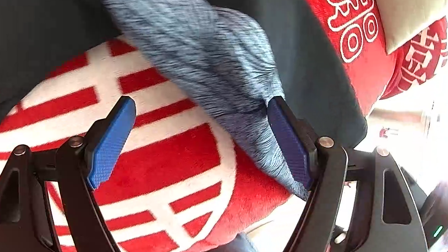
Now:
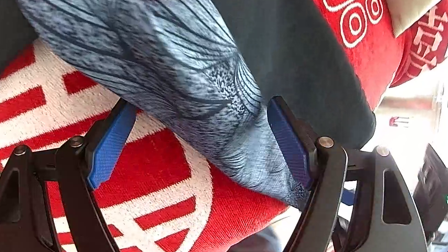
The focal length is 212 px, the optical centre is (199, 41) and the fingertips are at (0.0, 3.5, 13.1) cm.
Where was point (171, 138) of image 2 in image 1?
[208, 130]
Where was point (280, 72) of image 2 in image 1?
[293, 81]
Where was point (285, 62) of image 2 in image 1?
[295, 76]
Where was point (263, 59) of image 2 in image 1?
[280, 73]
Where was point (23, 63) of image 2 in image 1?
[77, 64]
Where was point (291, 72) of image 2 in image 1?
[299, 84]
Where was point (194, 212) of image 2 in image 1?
[218, 196]
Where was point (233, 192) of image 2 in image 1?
[250, 179]
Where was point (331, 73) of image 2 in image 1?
[332, 83]
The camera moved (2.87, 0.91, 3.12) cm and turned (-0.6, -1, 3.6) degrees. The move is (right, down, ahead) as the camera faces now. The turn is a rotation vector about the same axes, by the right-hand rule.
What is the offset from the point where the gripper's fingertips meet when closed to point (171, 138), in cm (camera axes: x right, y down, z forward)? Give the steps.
In image 1: (208, 130)
Lens distortion: too large to triangulate
Estimated depth ~ 13.2 cm
Right of the camera ~ -1.9 cm
Down from the camera ~ 6.6 cm
From the fingertips = (right, down, depth) - fingertips = (-1.9, 6.6, 13.2) - (0.0, 3.5, 13.1) = (-1.9, 3.1, 0.1) cm
If I closed now, would that point be between the fingertips? no
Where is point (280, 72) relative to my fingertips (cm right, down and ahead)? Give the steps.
In image 1: (293, 81)
Lens distortion: too large to triangulate
Estimated depth ~ 13.9 cm
Right of the camera ~ 5.7 cm
Down from the camera ~ 2.1 cm
From the fingertips = (right, down, depth) - fingertips = (5.7, 2.1, 13.9) - (0.0, 3.5, 13.1) = (5.7, -1.4, 0.8) cm
If I closed now, would that point be between the fingertips? no
